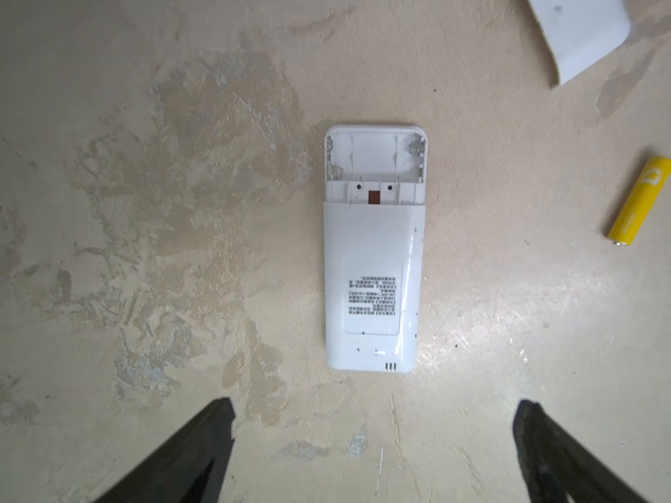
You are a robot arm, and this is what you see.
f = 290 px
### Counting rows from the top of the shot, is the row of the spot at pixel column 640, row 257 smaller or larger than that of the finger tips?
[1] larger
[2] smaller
[2] smaller

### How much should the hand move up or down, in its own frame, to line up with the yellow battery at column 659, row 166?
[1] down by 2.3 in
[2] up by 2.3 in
[2] up by 2.3 in

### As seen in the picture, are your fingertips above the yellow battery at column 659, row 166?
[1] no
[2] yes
[1] no

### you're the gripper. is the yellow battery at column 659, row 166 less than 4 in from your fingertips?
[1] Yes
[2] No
[2] No

